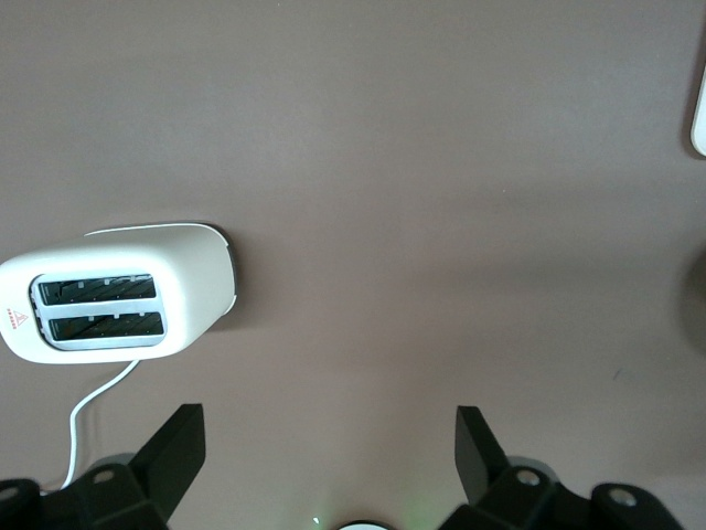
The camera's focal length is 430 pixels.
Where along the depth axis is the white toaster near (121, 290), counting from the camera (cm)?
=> approximately 49.7 cm
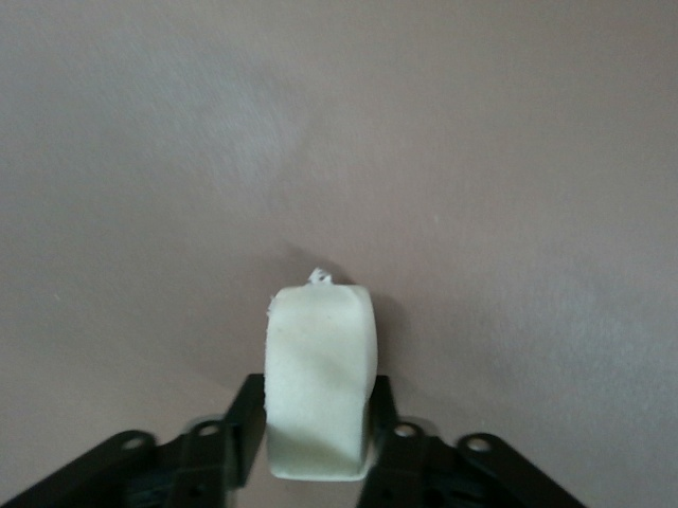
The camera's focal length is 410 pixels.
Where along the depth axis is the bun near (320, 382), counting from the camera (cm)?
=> approximately 13.3 cm
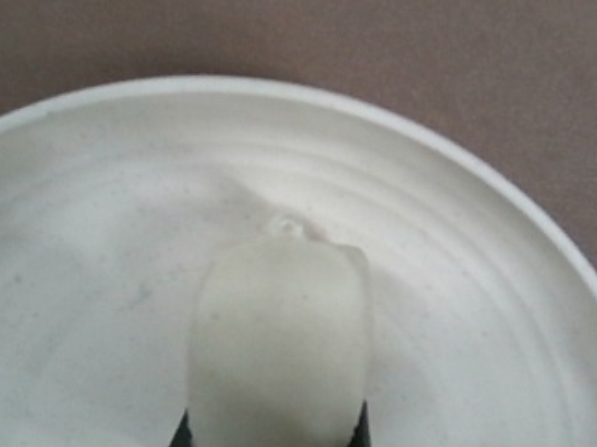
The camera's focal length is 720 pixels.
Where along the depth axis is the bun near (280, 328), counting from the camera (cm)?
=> approximately 13.0 cm
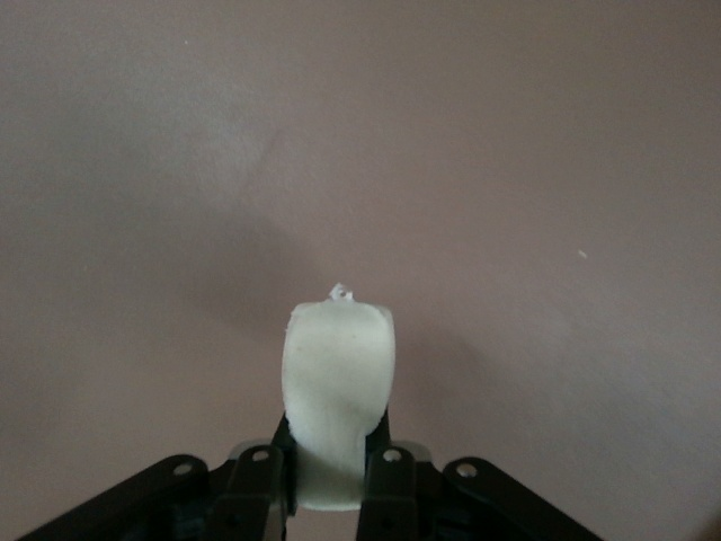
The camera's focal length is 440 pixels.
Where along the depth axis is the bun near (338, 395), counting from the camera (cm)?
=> approximately 13.1 cm
